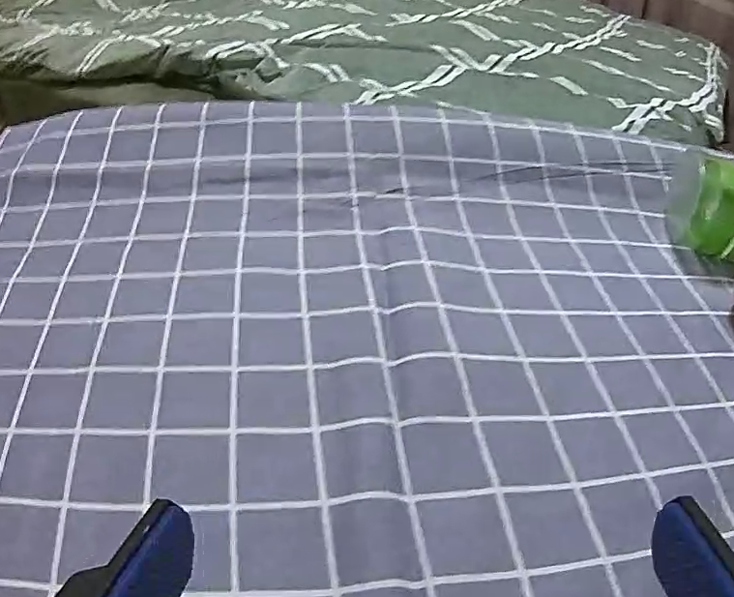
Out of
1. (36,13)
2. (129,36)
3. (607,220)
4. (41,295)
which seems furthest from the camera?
(36,13)

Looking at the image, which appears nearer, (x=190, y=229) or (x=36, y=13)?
(x=190, y=229)

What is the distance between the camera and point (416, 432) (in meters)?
0.182

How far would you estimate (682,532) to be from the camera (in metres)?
0.088

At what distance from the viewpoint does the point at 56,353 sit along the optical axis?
198 mm

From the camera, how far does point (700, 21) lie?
2281 mm

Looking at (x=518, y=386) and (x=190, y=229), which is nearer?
(x=518, y=386)

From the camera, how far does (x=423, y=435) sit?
0.181 metres

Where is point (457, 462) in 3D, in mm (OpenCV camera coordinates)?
(27, 50, 174)

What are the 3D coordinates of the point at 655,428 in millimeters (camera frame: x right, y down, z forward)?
(101, 44, 188)

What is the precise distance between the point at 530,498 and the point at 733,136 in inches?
116.72

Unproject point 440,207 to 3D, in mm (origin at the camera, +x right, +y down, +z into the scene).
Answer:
(35, -45, 288)

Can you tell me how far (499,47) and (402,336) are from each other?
3.752 ft

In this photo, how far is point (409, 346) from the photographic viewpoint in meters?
0.211

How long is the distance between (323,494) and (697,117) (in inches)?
44.78

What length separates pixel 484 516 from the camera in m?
0.159

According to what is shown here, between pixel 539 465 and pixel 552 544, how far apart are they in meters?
0.028

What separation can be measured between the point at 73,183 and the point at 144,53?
2.894 feet

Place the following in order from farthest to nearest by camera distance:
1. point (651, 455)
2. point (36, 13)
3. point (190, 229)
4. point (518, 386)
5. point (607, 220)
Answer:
point (36, 13) > point (607, 220) > point (190, 229) > point (518, 386) > point (651, 455)

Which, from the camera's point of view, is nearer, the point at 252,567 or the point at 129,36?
the point at 252,567

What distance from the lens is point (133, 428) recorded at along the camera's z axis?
0.176 metres

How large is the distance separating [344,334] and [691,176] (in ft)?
0.699

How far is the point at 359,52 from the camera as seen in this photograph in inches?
41.60
